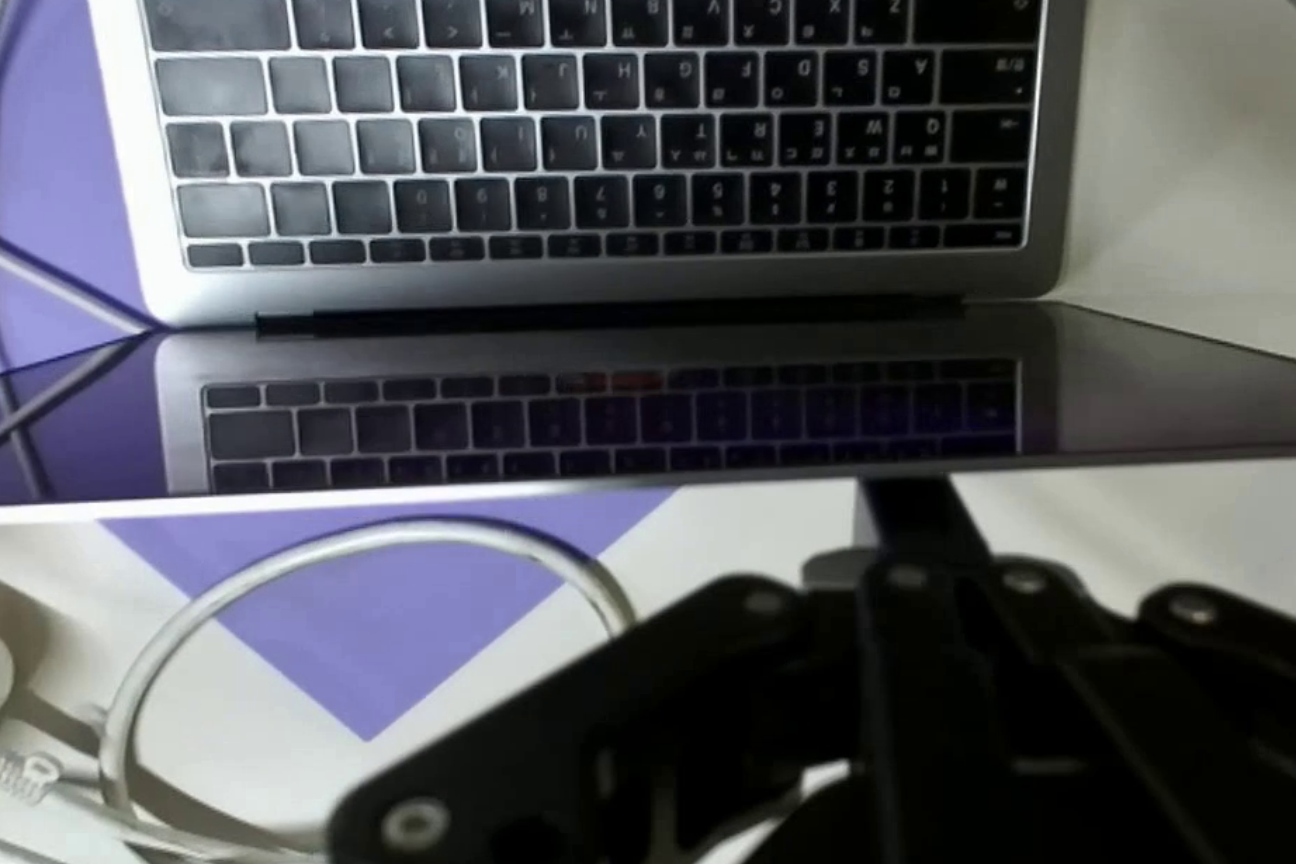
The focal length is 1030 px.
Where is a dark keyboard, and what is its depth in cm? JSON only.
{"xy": [465, 92], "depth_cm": 32.0}
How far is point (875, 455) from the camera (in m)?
0.175
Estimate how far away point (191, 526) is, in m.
0.369
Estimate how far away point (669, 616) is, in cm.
11.8
